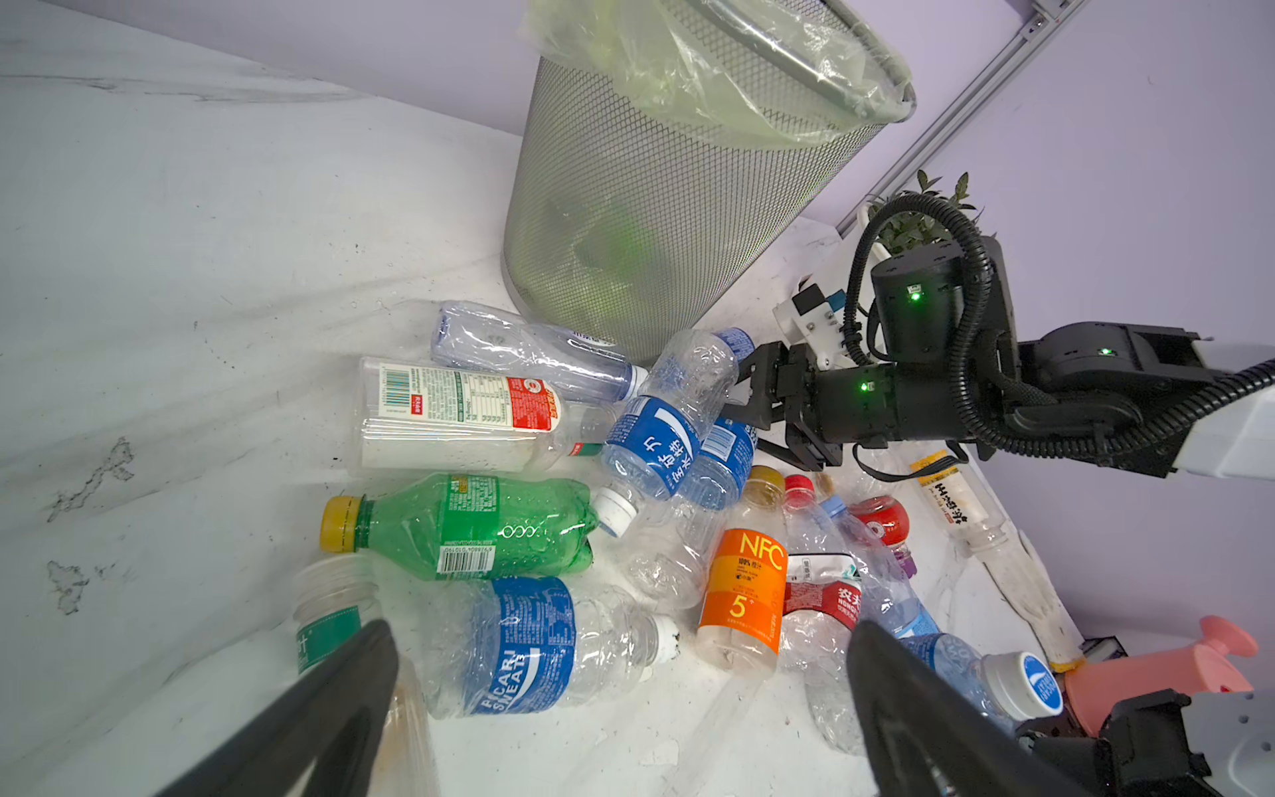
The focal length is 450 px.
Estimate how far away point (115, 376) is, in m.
0.28
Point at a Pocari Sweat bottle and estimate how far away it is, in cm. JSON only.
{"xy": [525, 648], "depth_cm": 24.4}
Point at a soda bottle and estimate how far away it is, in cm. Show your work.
Location: (475, 529)
Endpoints: (321, 527), (594, 527)
Span in the image = 594 - 321 = 273 px
True span ≈ 15.8 cm
Depth = focal length * true span / span in the image = 450 * 15.8 / 273 = 26.0 cm
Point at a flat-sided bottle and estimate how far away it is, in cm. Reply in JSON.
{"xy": [449, 414], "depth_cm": 28.4}
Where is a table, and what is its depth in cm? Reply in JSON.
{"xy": [173, 276], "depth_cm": 31.8}
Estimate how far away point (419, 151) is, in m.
0.48
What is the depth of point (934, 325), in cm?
28.3
